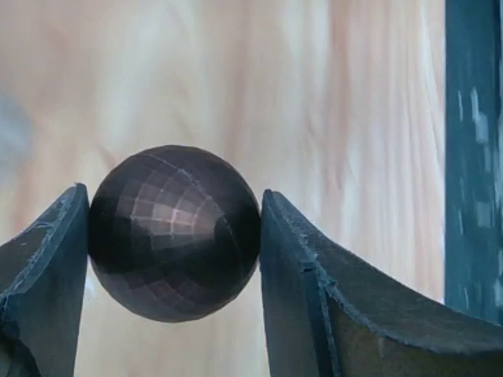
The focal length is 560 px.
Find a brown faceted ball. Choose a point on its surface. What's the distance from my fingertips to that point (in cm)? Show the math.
Where the fingertips would meet: at (175, 203), depth ≈ 14.9 cm
Brown faceted ball: at (173, 223), depth ≈ 13.3 cm
Forward = object depth - fingertip depth = 13.3 - 14.9 = -1.6 cm
Right of the fingertips ≈ -0.1 cm
Down from the fingertips ≈ 0.3 cm
Straight-line distance = sqrt(forward^2 + right^2 + down^2) = sqrt((-1.6)^2 + (-0.1)^2 + 0.3^2) = 1.6 cm
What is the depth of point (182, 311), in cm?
13.9
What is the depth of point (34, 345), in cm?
8.2
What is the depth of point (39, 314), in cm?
8.6
